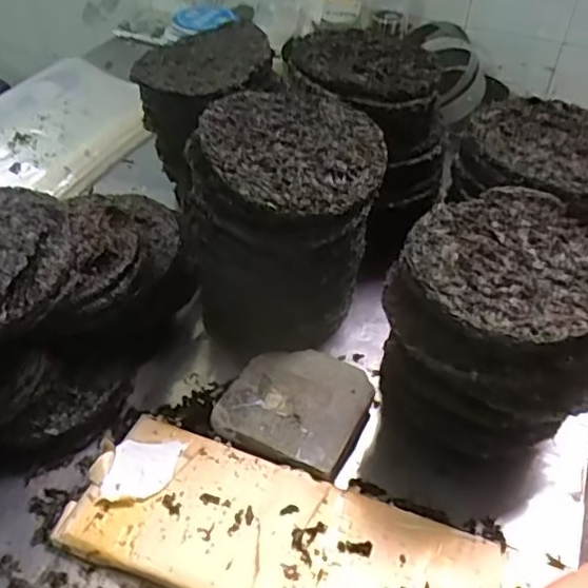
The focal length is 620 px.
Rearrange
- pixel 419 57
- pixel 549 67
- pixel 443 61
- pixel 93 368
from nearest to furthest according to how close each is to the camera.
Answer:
pixel 93 368 → pixel 419 57 → pixel 443 61 → pixel 549 67

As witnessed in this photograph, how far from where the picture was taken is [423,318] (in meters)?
0.592

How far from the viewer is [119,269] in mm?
682

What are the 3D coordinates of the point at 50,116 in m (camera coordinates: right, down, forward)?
(-0.445, -0.324, 1.136)

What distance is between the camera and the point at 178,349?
0.822 meters

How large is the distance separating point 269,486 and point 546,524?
1.028 ft

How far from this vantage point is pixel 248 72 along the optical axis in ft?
2.789

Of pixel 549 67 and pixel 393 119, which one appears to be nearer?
pixel 393 119

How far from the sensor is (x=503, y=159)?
71.2cm

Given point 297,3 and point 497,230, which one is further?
point 297,3

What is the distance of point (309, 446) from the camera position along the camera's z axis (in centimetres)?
66.6

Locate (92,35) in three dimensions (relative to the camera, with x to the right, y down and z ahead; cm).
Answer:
(-56.9, -73.0, 175.8)

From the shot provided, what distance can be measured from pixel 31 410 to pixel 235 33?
22.56 inches

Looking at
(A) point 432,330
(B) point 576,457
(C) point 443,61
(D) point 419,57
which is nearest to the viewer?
(A) point 432,330

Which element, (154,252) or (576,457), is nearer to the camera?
(576,457)

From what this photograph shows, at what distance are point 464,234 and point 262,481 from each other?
0.325m

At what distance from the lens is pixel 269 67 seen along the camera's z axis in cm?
87.0

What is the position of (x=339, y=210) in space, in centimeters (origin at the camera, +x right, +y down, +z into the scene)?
(4.5, -8.3, 61.5)

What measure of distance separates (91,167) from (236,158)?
55.1cm

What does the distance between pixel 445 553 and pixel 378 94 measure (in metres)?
0.519

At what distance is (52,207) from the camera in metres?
0.664

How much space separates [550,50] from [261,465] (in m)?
1.023

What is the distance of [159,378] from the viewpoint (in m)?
0.785
